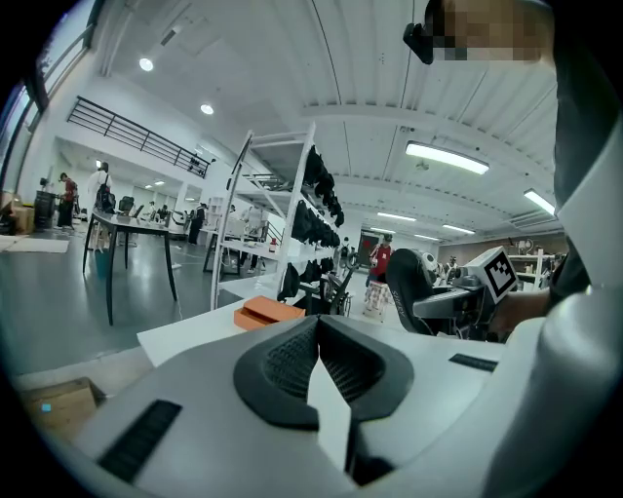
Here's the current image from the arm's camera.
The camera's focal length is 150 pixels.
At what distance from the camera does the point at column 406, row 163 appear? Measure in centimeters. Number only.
214.1
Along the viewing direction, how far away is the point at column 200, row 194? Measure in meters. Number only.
4.362
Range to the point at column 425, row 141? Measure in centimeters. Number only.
148.5
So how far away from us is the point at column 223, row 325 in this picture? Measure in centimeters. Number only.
50.7
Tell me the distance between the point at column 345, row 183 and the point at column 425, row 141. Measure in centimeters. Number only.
199.9
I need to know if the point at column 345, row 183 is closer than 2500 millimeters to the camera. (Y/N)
N.
